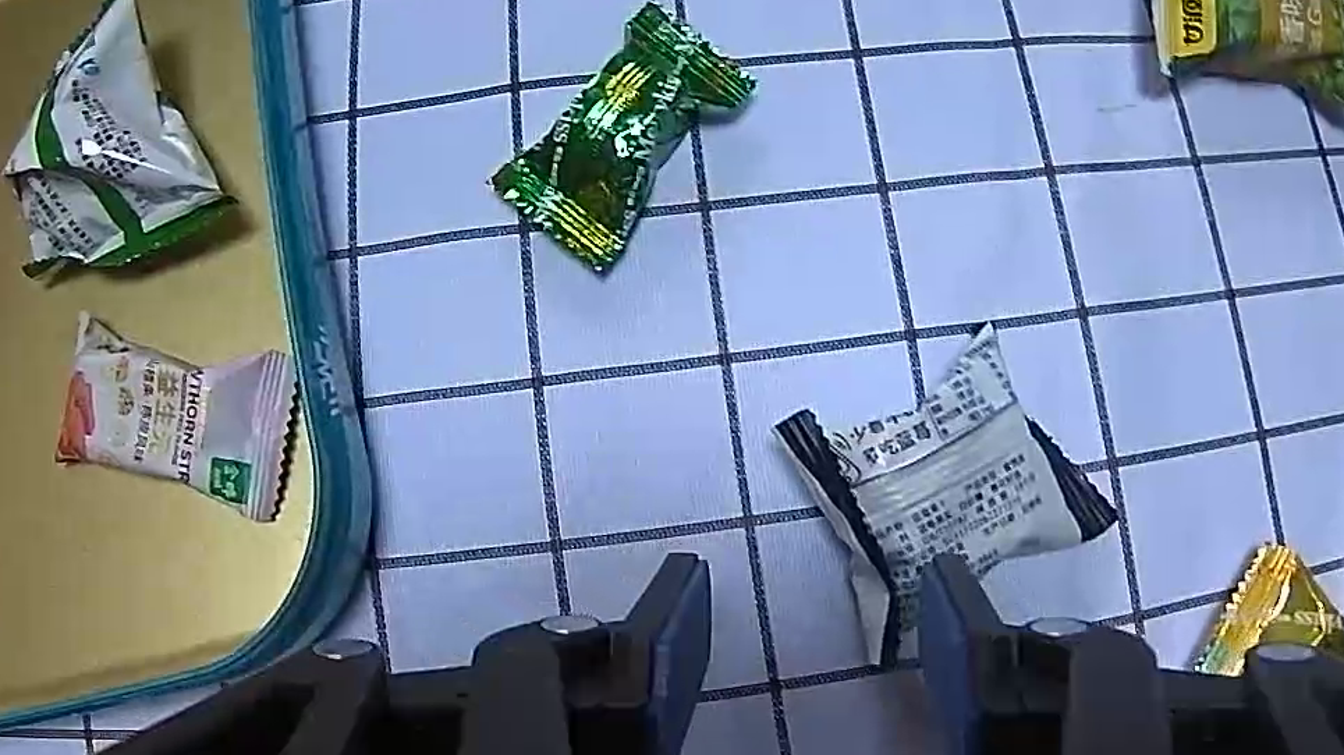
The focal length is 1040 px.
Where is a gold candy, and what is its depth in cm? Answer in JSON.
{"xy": [1275, 613], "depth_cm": 21.9}
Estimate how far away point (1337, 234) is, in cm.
25.1
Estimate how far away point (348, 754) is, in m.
0.076
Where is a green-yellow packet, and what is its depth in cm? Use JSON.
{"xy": [1261, 10], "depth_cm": 23.6}
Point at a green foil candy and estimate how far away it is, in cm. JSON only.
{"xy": [619, 133], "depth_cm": 21.9}
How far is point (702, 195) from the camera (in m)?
0.233
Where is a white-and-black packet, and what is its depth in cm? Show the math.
Location: (936, 477)
Edge pixels: (840, 537), (1036, 424)
Span in the image = sqrt((1036 - 840)^2 + (537 - 424)^2) = 226 px
Real span: about 4.7 cm
Distance from the camera = focal length * real span / span in the image = 1040 * 4.7 / 226 = 21.6 cm
